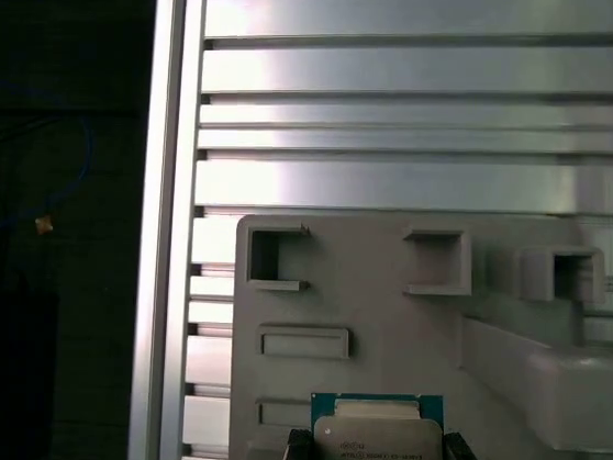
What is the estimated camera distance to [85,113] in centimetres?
116.0

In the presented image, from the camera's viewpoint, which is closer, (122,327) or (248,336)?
(248,336)

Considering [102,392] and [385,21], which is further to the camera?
[102,392]

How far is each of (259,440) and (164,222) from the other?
15.7 centimetres

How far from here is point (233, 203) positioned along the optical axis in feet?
0.963

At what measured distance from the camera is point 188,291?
0.292 m

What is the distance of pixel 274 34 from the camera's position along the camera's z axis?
30.2cm

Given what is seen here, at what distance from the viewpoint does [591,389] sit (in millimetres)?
130

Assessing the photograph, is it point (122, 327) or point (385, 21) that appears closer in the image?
point (385, 21)

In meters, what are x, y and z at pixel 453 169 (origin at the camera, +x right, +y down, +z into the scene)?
(0.095, -0.039, 0.282)

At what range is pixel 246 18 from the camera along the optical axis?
305 mm

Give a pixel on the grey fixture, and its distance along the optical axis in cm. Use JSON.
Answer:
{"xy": [397, 334], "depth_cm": 27.0}

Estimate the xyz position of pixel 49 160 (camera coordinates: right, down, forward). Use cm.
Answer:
(-68.0, -18.4, 114.9)

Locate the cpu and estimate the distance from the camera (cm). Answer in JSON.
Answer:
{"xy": [378, 447], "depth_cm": 11.8}

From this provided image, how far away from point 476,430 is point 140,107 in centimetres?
113.8

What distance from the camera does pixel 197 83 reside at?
0.304 meters

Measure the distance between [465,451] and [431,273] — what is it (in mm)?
166

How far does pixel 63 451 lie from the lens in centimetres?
106.6

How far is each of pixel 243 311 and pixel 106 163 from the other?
1010mm
